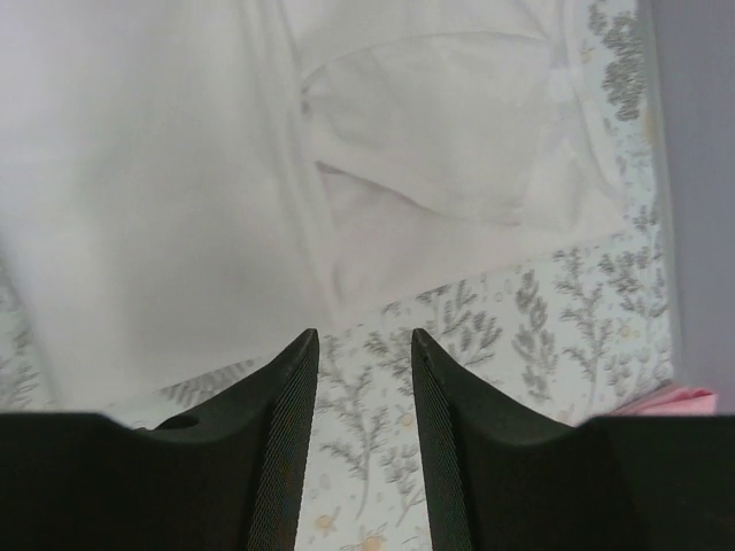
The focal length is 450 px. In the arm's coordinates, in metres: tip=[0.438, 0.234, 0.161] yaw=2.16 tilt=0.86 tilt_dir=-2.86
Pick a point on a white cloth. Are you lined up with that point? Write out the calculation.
White cloth: pixel (167, 232)
Where the gripper would land if lowered straight down: (291, 296)
Gap right in the image ≈ -0.071 m
Gap up in the image ≈ 0.039 m
Image right, in the arm's axes = (cos(yaw), sin(yaw)) = (cos(2.16), sin(2.16)) = (-0.556, 0.831)
Image up, in the arm's axes = (-sin(yaw), cos(yaw)) = (-0.831, -0.556)
Move = gap right × image right + gap up × image up = -0.071 × (-0.556, 0.831) + 0.039 × (-0.831, -0.556) = (0.007, -0.081) m
New position = tip + move = (0.438, 0.234) + (0.007, -0.081) = (0.445, 0.153) m
Length of the move = √(0.007² + (-0.081)²) = 0.081 m
Lined up (within 0.02 m)? 0.081 ≥ 0.02, so no
